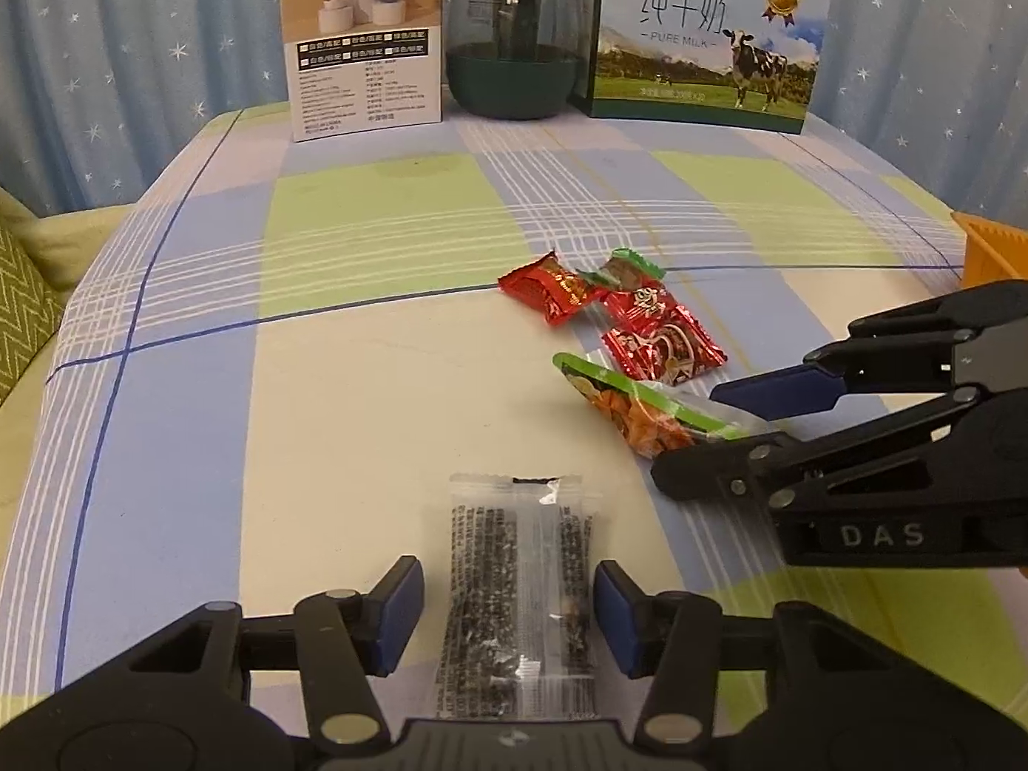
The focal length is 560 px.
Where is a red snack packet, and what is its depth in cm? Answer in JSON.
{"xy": [540, 284], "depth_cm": 24.9}
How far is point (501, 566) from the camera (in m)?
0.149
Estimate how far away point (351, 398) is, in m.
0.218
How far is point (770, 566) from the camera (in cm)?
17.8
